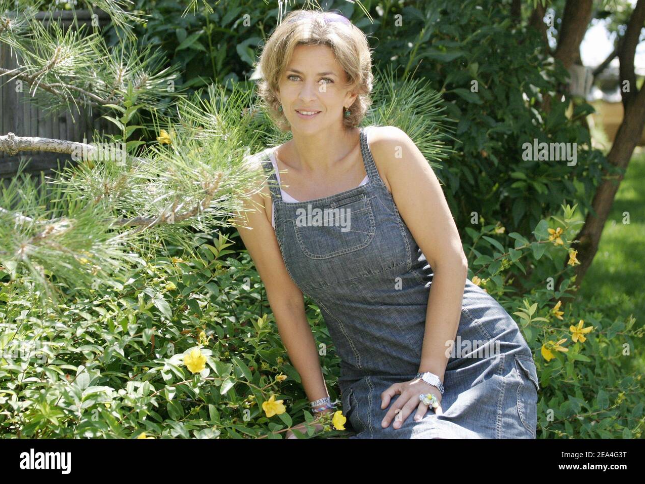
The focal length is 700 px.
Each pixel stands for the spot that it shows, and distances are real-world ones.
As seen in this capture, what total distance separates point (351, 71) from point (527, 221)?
1402 mm

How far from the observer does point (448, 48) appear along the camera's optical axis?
2790 mm

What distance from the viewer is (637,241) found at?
5.21 metres

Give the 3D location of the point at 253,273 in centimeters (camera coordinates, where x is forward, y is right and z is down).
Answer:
(227, -23, 10)

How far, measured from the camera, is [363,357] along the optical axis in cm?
186

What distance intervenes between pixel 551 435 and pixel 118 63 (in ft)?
5.71

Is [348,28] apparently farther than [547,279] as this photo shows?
No

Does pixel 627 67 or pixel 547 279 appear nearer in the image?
pixel 547 279

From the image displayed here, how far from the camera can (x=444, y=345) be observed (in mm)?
1737

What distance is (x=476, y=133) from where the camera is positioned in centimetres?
270

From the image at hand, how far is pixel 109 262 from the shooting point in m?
1.17

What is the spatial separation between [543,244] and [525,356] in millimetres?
504

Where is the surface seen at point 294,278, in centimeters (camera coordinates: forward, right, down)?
(184, -7, 10)

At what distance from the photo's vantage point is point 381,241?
180 cm

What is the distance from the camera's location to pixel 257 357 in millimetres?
2043

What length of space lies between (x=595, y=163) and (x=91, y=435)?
2317mm

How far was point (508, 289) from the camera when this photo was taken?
240 centimetres

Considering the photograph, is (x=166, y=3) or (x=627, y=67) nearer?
(x=166, y=3)

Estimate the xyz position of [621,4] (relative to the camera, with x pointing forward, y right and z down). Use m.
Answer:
(4.67, 2.00, -1.59)

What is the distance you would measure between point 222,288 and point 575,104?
211cm

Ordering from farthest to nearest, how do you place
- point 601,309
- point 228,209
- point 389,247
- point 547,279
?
1. point 601,309
2. point 547,279
3. point 389,247
4. point 228,209

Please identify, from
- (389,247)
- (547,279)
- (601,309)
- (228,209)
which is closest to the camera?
(228,209)

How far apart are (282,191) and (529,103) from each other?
1.62 m
